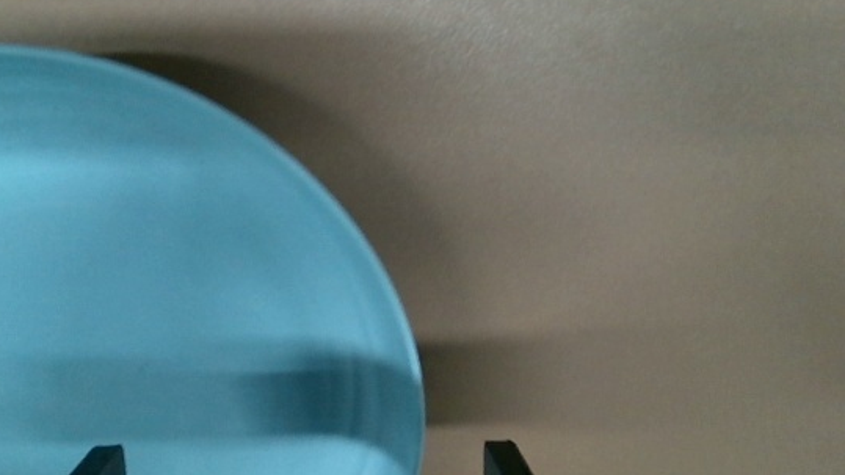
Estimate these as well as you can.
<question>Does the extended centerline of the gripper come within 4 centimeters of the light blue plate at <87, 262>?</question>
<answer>no</answer>
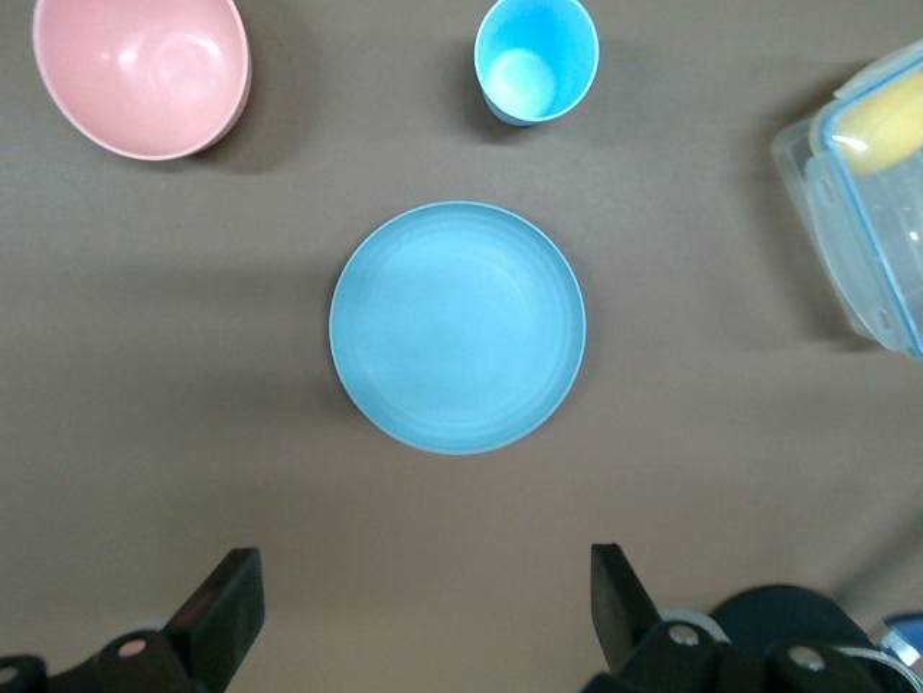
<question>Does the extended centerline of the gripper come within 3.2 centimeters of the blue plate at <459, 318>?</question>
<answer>no</answer>
